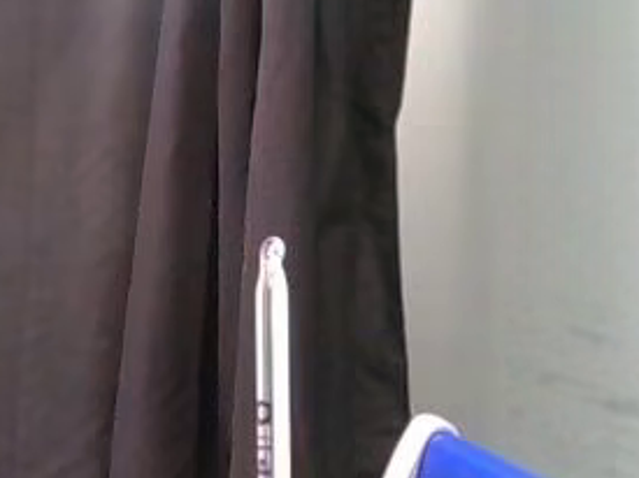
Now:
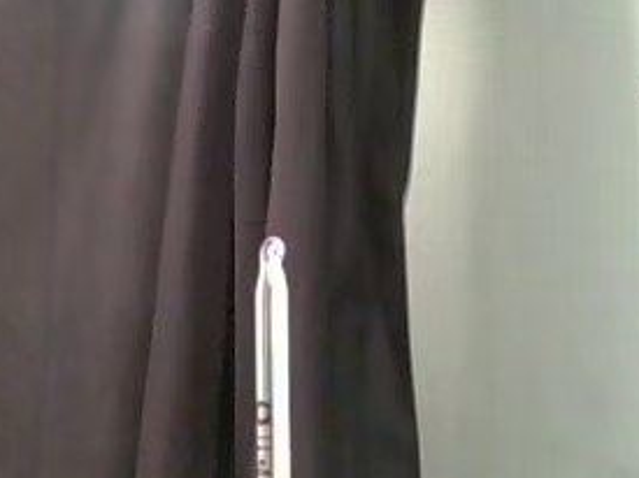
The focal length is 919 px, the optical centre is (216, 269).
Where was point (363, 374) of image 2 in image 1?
[352, 297]
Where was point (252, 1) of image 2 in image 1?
out of view
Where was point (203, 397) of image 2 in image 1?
[186, 321]
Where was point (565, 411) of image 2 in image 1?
[559, 336]
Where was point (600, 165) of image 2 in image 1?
[603, 79]
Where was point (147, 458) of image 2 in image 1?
[128, 383]
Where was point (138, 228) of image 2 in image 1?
[119, 147]
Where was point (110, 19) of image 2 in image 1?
out of view
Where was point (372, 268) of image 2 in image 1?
[363, 186]
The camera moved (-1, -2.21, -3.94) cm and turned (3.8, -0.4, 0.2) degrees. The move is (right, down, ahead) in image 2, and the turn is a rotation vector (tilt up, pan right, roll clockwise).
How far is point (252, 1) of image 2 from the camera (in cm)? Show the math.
Same point in image 1: out of view, so can't triangulate
Depth by eye ≈ 102.4 cm
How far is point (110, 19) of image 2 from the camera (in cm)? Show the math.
Same point in image 1: out of view, so can't triangulate
Depth by eye ≈ 121.5 cm
